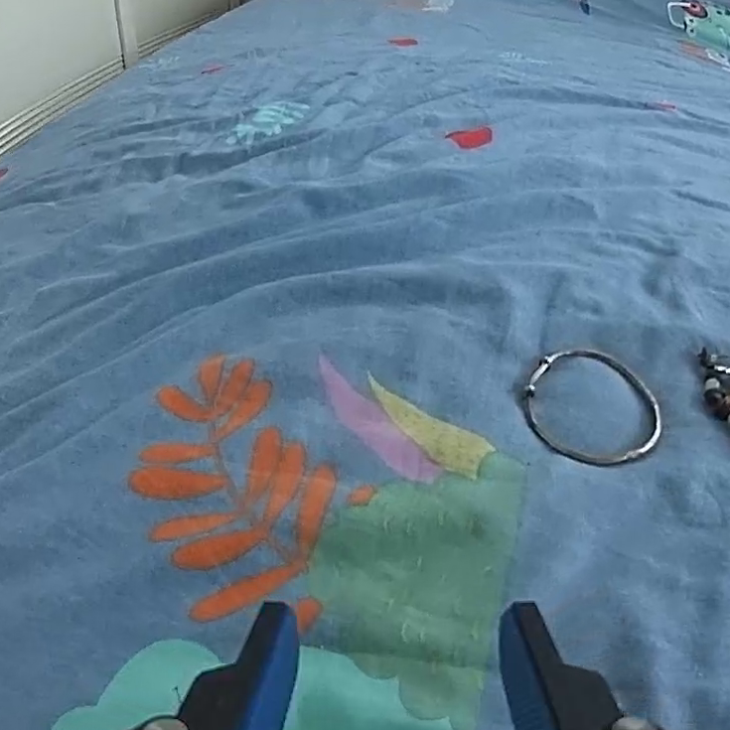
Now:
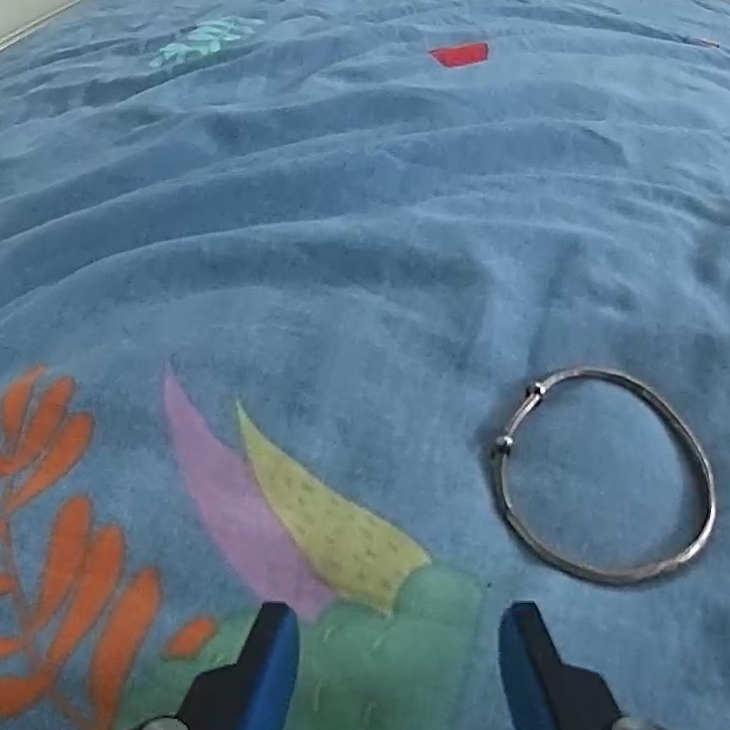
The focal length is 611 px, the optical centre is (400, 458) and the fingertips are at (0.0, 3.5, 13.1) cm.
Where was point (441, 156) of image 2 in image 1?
[470, 219]
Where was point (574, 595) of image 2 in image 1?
[578, 468]
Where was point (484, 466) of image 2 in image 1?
[519, 403]
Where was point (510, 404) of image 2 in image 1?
[530, 370]
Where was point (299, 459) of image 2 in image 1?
[410, 401]
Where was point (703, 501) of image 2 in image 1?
[652, 420]
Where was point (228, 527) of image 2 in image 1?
[374, 438]
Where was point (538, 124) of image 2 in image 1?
[534, 194]
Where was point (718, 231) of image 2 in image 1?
[661, 261]
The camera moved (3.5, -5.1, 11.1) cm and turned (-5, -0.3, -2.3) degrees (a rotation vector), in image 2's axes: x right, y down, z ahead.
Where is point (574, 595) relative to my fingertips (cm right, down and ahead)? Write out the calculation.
Match in image 1: (578, 468)
Lens distortion: small
With the camera's turn undone = (578, 468) rotated by (5, 0.3, 2.3) degrees = (582, 422)
Disparity in y = 422 - 595 = -173 px
Pixels from centre = 422 - 458 = -36 px
Depth = (focal length * move down - pixels from centre * move ahead) / disparity = (611 * (-5.1) - (-36) * 11.1) / (-173) = (-3116.1 - (-399.6)) / (-173) = -2716.5 / (-173) = 15.7 cm
Right of the camera: about 4.7 cm
Down from the camera: about 3.7 cm
Offset = (right, down, depth) - fingertips = (4.7, 3.7, 15.7) - (0.0, 3.5, 13.1) = (4.7, 0.2, 2.6) cm
Would the fingertips close on that exact spot? no
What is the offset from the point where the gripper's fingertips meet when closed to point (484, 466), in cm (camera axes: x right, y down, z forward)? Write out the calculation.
Match in image 1: (519, 403)
Lens distortion: small
With the camera's turn undone = (519, 403) rotated by (5, 0.3, 2.3) degrees = (527, 354)
Disparity in y = 354 - 466 = -112 px
Pixels from centre = 354 - 458 = -104 px
Depth = (focal length * move down - pixels from centre * move ahead) / disparity = (611 * (-5.1) - (-104) * 11.1) / (-112) = (-3116.1 - (-1154.4)) / (-112) = -1961.7 / (-112) = 17.5 cm
Right of the camera = (x - centre x) * depth / focal length = (484 - 400) * 17.5 / 611 = 2.4 cm
Down from the camera = (y - centre y) * depth / focal length = (466 - 458) * 17.5 / 611 = 0.2 cm
Offset = (right, down, depth) - fingertips = (2.4, 0.2, 17.5) - (0.0, 3.5, 13.1) = (2.4, -3.3, 4.4) cm
Would the fingertips close on that exact spot? no
